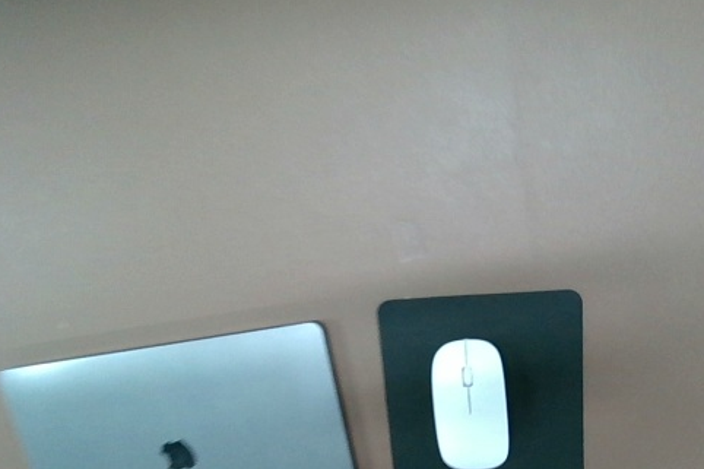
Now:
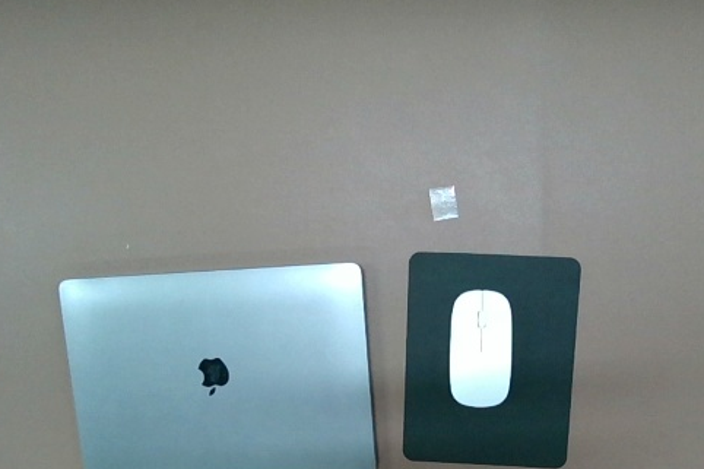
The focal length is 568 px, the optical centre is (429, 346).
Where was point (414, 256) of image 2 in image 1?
[382, 306]
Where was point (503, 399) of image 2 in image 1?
[503, 460]
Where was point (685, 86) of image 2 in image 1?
[697, 60]
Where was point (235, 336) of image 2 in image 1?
[195, 415]
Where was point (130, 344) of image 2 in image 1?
[85, 431]
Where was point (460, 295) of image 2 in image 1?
[440, 348]
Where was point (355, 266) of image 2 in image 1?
[316, 326]
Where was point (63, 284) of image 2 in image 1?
[2, 374]
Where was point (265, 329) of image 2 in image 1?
[225, 405]
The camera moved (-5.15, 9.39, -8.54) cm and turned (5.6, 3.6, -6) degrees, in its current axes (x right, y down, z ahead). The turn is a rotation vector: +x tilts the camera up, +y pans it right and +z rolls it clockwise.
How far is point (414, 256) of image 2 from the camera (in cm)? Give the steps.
Match in image 1: (382, 306)
Lens distortion: small
Corrected for the turn = (382, 306) rotated by (-5.6, -3.6, 6) degrees = (348, 355)
Disparity in y = 355 − 256 = 99 px
Pixels from centre = 355 − 346 = 9 px
Depth = (focal length × move down − pixels from centre × move ahead) ÷ disparity = (568 × 9.39 − 9 × (-8.54)) ÷ 99 = (5333.52 − (-76.86)) ÷ 99 = 5410.38 ÷ 99 = 54.7 cm
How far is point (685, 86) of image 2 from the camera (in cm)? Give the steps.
Match in image 1: (697, 60)
Lens distortion: small
Corrected for the turn = (697, 60) rotated by (-5.6, -3.6, 6) degrees = (668, 158)
Disparity in y = 158 − 86 = 72 px
Pixels from centre = 158 − 346 = -188 px
Depth = (focal length × move down − pixels from centre × move ahead) ÷ disparity = (568 × 9.39 − (-188) × (-8.54)) ÷ 72 = (5333.52 − 1605.52) ÷ 72 = 3728 ÷ 72 = 51.8 cm
